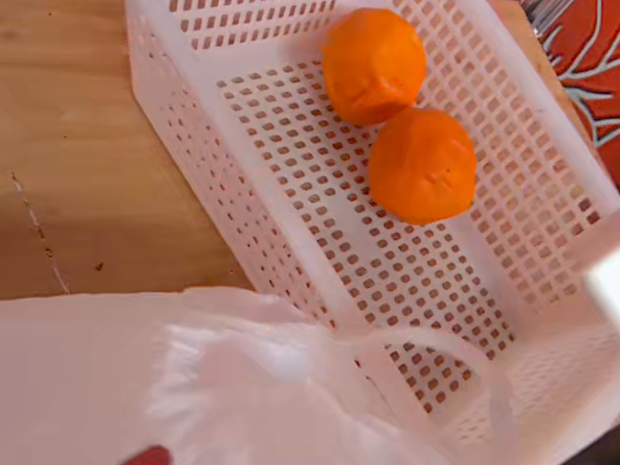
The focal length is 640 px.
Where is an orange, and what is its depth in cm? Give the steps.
Position in the image: (370, 51)
Edges: (325, 87), (420, 41)
Apparent size = √((420 − 325)² + (87 − 41)²) = 106 px
Real size ≈ 7.3 cm
Distance from the camera = focal length × real size ÷ apparent size = 640 × 7.3 ÷ 106 = 44.1 cm
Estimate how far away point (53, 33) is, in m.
0.392
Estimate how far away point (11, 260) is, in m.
0.324
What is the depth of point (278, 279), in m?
0.360
